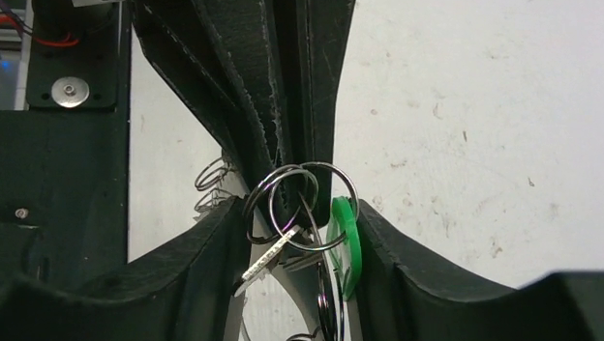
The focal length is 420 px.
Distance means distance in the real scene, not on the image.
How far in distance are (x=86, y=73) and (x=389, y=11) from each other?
333mm

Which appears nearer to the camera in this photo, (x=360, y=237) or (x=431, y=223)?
(x=360, y=237)

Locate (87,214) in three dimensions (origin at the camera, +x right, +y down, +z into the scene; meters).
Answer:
(-0.171, 0.035, 0.335)

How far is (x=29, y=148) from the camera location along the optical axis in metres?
0.336

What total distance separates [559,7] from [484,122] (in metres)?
0.250

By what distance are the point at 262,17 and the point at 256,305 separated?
0.998 feet

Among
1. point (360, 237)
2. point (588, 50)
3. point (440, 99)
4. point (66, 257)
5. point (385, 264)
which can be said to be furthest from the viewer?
point (588, 50)

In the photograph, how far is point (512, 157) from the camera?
0.471 meters

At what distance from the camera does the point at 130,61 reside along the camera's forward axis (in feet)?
1.267

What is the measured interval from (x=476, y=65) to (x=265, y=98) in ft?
1.544

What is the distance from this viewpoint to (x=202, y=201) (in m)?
0.364

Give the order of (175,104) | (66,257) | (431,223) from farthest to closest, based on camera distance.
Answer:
1. (431,223)
2. (175,104)
3. (66,257)

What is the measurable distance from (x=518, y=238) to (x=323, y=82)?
419 mm

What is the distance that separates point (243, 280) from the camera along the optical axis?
4.57 inches

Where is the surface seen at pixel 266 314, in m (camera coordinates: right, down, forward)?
(-0.029, 0.120, 0.354)

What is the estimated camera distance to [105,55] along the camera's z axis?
0.372m

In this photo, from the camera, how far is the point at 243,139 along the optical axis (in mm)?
109

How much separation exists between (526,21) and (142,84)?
0.486m

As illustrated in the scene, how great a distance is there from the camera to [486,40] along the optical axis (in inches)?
20.27

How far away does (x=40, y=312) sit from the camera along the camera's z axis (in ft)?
0.117

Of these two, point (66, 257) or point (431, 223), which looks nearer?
point (66, 257)

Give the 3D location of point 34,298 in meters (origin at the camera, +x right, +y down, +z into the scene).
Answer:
(-0.022, 0.010, 0.035)

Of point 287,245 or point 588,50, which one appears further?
point 588,50
